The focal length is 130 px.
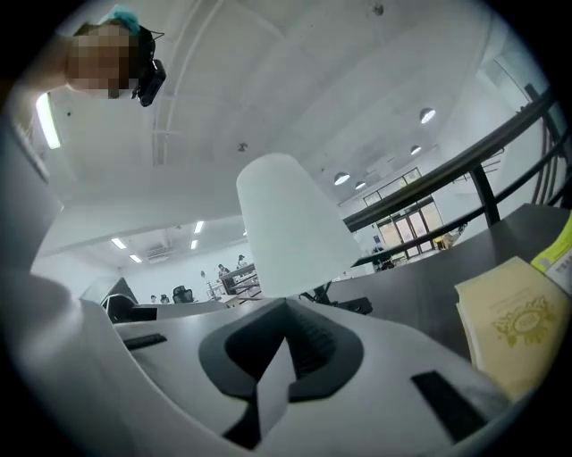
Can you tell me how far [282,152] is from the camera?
329.9 cm

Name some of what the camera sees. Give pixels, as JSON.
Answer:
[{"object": "ceiling lights", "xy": [426, 115]}]

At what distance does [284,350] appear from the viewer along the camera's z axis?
32.4 centimetres

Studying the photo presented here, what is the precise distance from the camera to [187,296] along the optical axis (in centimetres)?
248.8
